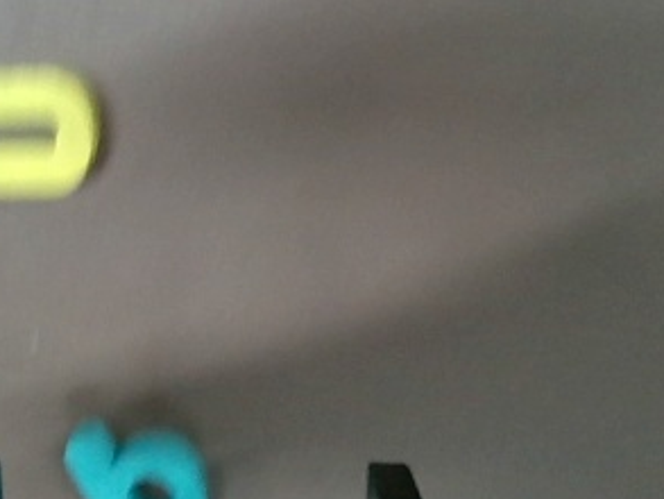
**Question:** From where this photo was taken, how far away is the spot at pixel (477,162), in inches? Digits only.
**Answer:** 7.3

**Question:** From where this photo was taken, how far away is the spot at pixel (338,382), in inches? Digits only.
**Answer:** 7.7

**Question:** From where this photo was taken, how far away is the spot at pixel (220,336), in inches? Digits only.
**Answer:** 7.5

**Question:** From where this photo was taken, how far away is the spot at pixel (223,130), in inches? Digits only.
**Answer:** 7.0

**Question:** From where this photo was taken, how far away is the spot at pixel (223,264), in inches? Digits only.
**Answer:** 7.3

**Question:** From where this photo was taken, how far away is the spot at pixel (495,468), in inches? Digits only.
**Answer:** 8.1

